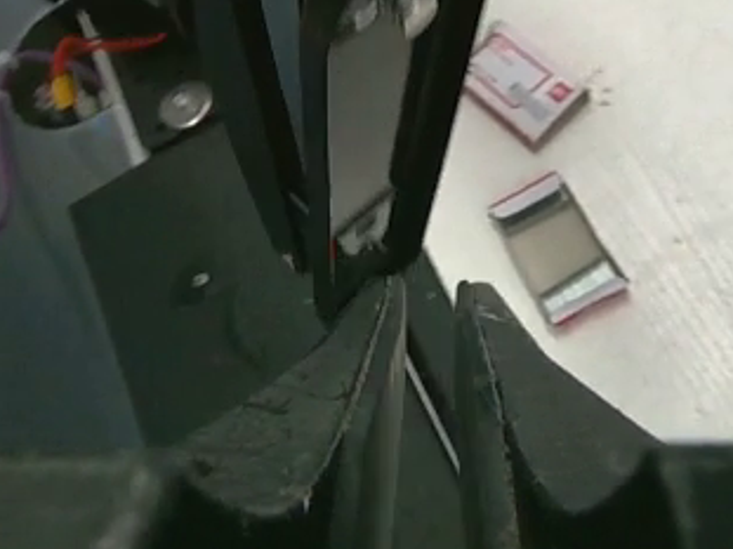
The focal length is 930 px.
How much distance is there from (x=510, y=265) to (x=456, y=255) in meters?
0.03

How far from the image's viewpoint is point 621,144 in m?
0.45

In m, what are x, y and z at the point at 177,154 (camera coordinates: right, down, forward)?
(-0.105, -0.068, 0.527)

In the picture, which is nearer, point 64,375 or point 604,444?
point 604,444

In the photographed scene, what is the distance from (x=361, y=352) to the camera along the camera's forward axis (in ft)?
0.36

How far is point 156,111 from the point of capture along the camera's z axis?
21.14 inches

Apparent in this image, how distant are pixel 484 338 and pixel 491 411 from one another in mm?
22

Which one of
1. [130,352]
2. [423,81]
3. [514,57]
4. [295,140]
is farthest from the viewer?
[130,352]

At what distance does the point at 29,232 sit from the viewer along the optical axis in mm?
549

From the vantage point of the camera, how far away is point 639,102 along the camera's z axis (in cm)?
44.8

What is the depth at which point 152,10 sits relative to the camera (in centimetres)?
53.6

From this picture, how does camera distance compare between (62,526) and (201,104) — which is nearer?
(62,526)

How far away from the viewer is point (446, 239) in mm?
461

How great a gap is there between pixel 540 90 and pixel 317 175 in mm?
306

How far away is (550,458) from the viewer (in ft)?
0.25

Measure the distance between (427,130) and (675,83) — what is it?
317mm

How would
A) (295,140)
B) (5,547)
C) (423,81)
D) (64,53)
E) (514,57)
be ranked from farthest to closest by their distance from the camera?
(64,53) → (514,57) → (295,140) → (423,81) → (5,547)

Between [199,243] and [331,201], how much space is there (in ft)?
1.10

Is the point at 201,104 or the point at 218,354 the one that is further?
the point at 201,104

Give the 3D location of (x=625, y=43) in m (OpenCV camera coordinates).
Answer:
(0.133, -0.119, 0.460)

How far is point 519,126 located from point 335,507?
1.316ft

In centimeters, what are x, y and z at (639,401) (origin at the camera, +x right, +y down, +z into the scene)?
(12.1, 5.6, 40.8)

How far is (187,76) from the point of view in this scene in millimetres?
536
